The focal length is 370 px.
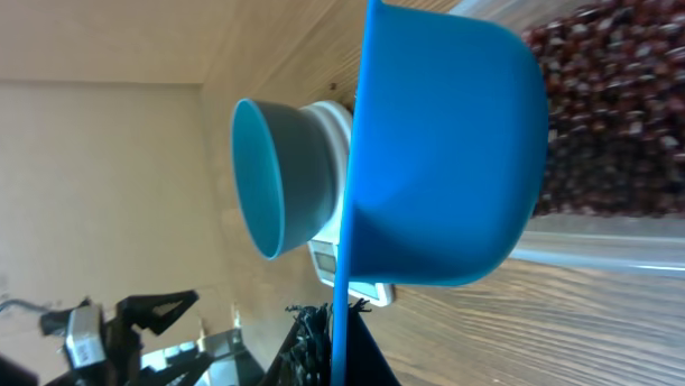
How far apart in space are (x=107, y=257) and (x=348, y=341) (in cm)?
105.5

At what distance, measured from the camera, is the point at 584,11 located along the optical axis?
14.9 centimetres

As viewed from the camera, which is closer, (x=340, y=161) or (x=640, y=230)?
(x=640, y=230)

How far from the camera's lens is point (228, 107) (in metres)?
0.829

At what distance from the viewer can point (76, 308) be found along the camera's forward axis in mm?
349

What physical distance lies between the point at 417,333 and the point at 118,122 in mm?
942

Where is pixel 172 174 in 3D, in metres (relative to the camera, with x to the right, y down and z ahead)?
(-0.477, -0.052, 1.011)

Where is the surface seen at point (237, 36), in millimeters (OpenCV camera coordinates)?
(-203, -302, 698)

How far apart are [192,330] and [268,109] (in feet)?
3.031

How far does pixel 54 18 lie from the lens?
60.3 centimetres

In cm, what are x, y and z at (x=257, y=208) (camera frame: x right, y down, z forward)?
(-10.5, 1.8, 44.6)

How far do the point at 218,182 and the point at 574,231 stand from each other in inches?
39.08

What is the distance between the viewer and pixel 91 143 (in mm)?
910

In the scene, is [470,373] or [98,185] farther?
[98,185]

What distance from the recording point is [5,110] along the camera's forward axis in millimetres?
824

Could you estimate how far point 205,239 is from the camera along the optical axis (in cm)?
106.2

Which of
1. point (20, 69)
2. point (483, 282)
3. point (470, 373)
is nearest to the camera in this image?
point (483, 282)

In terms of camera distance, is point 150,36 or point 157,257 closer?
point 150,36

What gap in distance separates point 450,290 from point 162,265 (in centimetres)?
91.9

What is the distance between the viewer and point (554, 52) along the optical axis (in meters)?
0.161

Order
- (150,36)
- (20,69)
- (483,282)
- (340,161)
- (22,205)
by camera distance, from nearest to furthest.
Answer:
(483,282) → (340,161) → (150,36) → (20,69) → (22,205)

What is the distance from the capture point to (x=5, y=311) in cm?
82.1

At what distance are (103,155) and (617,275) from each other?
1.063 meters
